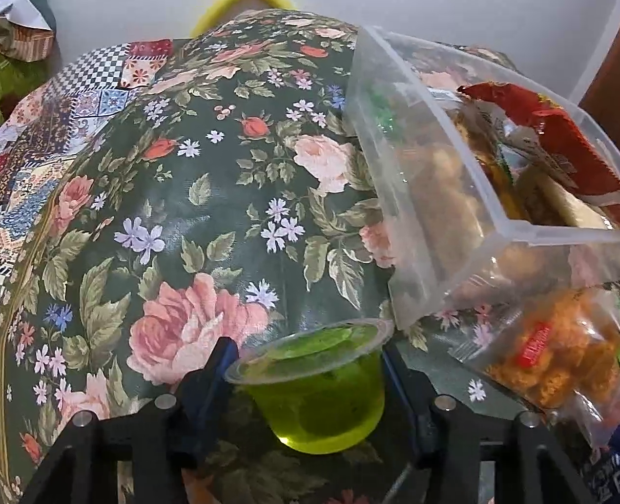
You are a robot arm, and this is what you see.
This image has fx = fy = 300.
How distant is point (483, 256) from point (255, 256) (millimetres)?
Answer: ~101 millimetres.
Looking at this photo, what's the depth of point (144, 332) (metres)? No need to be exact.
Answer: ~0.11 metres.
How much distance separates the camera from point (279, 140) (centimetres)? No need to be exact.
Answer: ~18 centimetres.
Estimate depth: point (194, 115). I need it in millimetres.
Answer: ~176 millimetres.
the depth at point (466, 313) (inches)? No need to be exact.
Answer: ~5 inches.
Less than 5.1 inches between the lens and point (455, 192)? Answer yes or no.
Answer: Yes.
